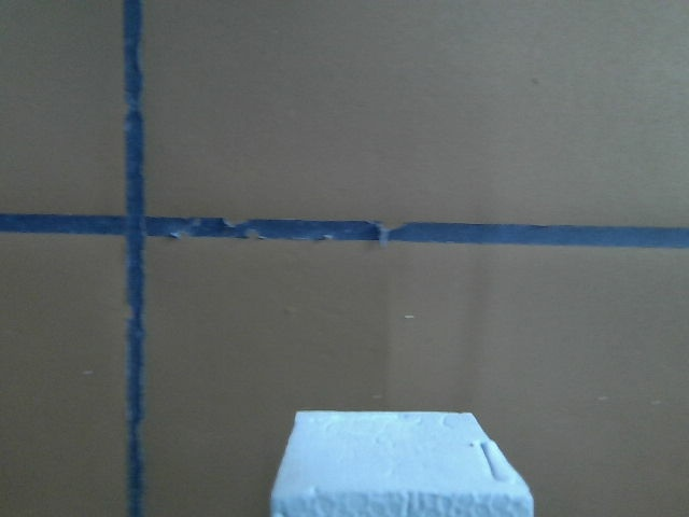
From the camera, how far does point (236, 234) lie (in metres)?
0.253

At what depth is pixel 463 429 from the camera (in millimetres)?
135

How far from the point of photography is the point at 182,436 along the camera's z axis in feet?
0.844

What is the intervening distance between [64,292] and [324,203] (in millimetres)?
144

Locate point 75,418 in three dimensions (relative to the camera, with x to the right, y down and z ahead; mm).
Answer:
(-141, 85, 260)

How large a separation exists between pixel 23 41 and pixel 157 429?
213mm

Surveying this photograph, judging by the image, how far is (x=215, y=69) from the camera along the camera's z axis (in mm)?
252

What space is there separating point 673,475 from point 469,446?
185mm

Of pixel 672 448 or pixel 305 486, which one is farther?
pixel 672 448

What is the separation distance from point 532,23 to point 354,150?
10.6cm

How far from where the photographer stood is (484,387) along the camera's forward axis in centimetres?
24.8

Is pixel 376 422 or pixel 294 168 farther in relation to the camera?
pixel 294 168

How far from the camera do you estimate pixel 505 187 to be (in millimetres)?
245

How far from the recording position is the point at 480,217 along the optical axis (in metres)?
0.246

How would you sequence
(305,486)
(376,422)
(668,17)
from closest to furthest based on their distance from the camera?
(305,486)
(376,422)
(668,17)

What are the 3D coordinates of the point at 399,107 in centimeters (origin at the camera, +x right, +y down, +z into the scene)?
(2.7, -7.4, 24.7)

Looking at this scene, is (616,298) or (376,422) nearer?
(376,422)

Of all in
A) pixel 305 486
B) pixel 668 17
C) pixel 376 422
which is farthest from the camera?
pixel 668 17

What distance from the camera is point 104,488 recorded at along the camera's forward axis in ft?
0.854

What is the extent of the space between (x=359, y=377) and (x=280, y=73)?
0.519ft

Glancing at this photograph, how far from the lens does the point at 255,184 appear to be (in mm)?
252

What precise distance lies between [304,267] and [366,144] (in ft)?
0.227

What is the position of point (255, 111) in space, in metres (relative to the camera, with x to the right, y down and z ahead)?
(-0.046, -0.073, 0.252)
